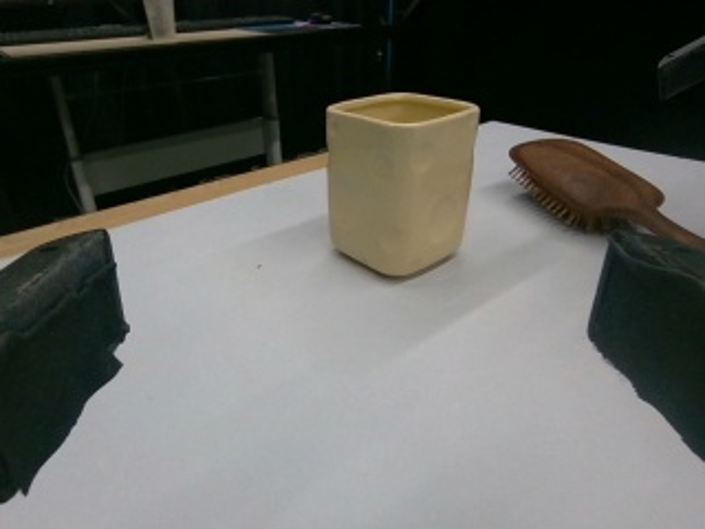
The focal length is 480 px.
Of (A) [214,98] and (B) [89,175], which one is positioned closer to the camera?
(B) [89,175]

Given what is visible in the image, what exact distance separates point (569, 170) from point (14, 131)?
67.55 inches

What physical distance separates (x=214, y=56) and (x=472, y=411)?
3.786 ft

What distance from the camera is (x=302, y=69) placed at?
2.400m

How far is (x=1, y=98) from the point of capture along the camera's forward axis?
143.7 centimetres

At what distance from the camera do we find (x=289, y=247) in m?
0.388

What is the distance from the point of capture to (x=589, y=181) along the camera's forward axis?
398 mm

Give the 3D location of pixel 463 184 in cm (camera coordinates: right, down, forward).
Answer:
(7.6, -5.5, 33.5)

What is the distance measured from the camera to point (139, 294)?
32.5 cm

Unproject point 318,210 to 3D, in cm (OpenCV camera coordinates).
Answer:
(-3.3, -5.1, 45.4)

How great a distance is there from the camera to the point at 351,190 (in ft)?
1.074

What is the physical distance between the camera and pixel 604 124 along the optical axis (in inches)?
32.37

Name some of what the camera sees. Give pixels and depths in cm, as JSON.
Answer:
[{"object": "cup", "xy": [402, 184], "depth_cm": 29.9}, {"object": "brush", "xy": [604, 199], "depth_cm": 38.2}]

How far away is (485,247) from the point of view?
1.277 ft

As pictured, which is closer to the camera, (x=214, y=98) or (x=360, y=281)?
(x=360, y=281)

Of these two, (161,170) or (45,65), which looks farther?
(161,170)

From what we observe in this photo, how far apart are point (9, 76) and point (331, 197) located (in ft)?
3.084

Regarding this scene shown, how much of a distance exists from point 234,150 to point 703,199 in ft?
5.638
